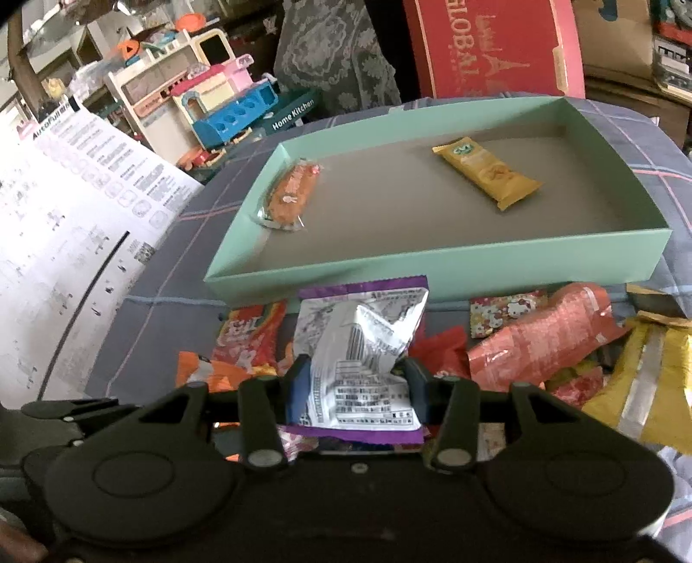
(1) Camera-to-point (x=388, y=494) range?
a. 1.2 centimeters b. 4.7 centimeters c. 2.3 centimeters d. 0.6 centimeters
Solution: b.
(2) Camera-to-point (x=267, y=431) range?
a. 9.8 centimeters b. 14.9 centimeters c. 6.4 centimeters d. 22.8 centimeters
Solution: c.
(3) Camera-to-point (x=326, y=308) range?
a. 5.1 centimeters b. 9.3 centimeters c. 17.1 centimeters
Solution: c.
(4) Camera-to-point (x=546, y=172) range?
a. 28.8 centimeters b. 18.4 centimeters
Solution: a.
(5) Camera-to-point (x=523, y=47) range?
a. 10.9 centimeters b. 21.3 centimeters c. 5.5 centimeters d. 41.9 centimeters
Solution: d.
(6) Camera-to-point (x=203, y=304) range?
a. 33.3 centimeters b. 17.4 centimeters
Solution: a.
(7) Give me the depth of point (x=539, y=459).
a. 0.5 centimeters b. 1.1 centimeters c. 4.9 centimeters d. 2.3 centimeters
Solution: c.
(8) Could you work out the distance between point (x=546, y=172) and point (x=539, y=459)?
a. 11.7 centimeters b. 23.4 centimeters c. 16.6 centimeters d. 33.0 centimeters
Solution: d.
